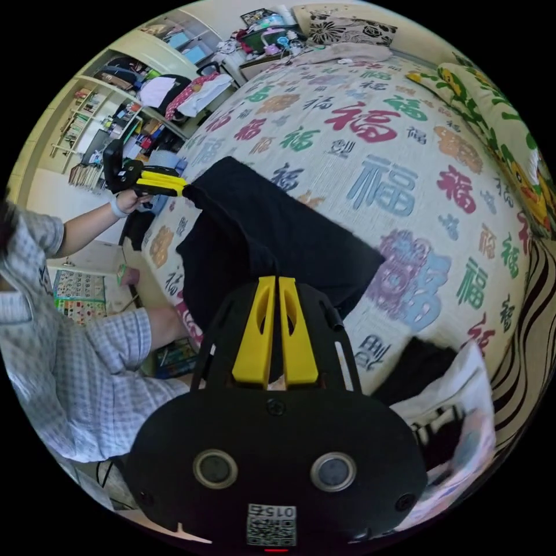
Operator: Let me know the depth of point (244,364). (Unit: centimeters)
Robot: I'd say 6.2 cm.
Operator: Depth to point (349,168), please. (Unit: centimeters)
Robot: Maybe 25.7 cm.
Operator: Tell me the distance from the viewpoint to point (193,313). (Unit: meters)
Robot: It's 0.375 m away.
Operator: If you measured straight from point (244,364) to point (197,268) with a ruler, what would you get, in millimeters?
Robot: Best guess: 377 mm.
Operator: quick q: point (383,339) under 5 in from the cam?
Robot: no
